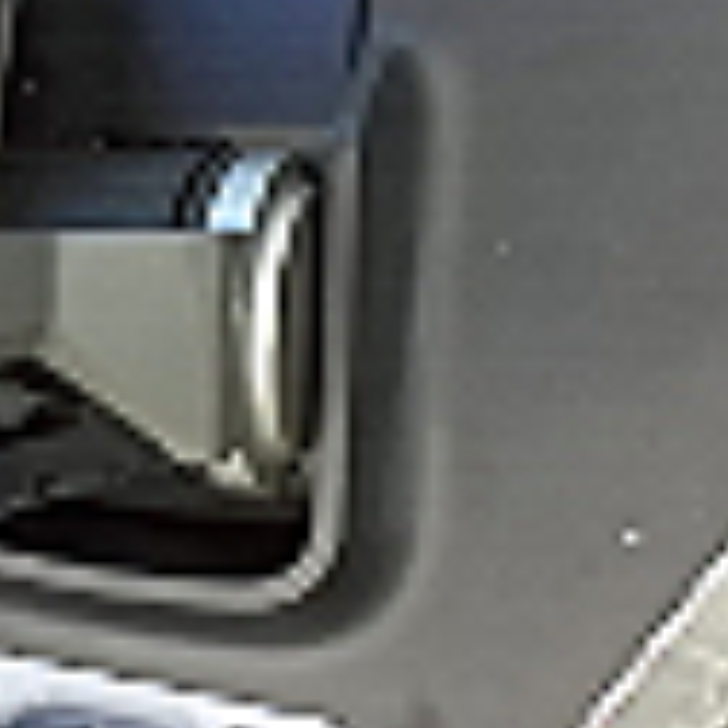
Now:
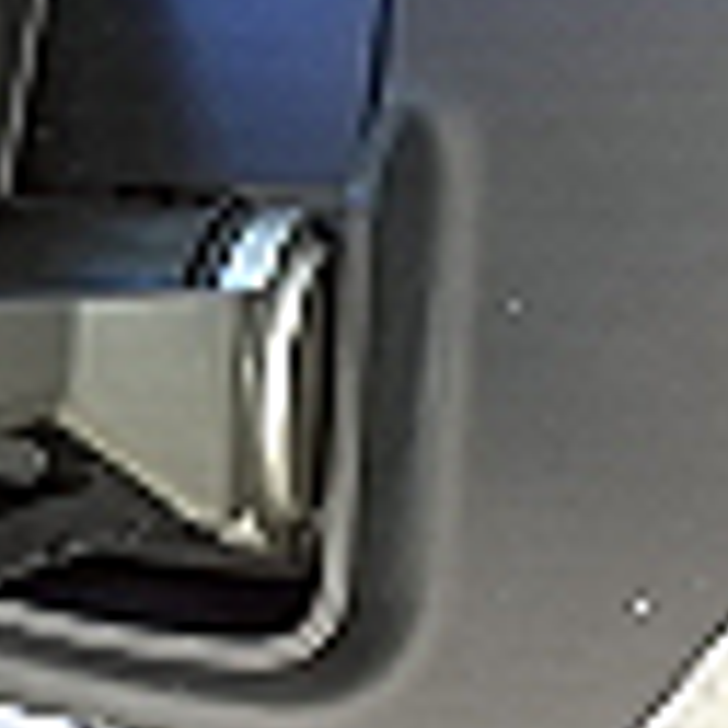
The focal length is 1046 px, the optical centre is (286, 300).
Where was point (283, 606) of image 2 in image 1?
[272, 549]
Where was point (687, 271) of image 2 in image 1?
[675, 204]
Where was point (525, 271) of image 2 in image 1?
[513, 208]
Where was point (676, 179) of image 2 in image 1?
[663, 111]
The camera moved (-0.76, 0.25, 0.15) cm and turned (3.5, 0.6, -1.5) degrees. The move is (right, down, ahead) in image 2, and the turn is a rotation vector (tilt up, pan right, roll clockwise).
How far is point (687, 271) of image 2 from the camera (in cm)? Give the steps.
In image 1: (675, 204)
Lens distortion: small
Corrected for the turn = (675, 204) rotated by (-3.5, -0.6, 1.5) degrees = (663, 278)
Disparity in x = 663 − 687 = -24 px
Pixels from centre = 663 − 286 = 377 px
Depth = (focal length × move right − pixels from centre × move ahead) ÷ disparity = (1046 × (-0.76) − 377 × 0.15) ÷ (-24) = (-794.96 − 56.55) ÷ (-24) = -851.51 ÷ (-24) = 35.5 cm
